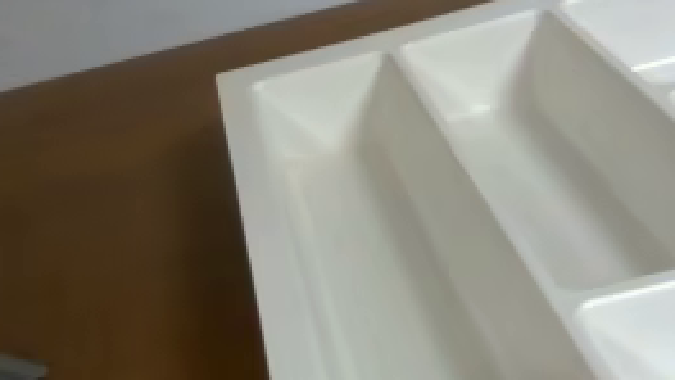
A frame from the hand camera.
The photo places the spot at (601, 37) at a depth of 456 mm.
The camera is separated from the spot at (635, 260) by 359 mm.
The camera sees the spot at (365, 232) at a depth of 400 mm.
The z-distance from the camera to the spot at (42, 60) is 580 mm.
The z-distance from the camera to the spot at (386, 193) is 421 mm.
A string stretched from the spot at (42, 60) to the spot at (73, 335) would measure 288 mm.
The spot at (50, 224) sits deeper in the scene than the spot at (73, 335), by 74 mm.
The segment joining the spot at (601, 37) and the spot at (365, 232) has a length of 168 mm.
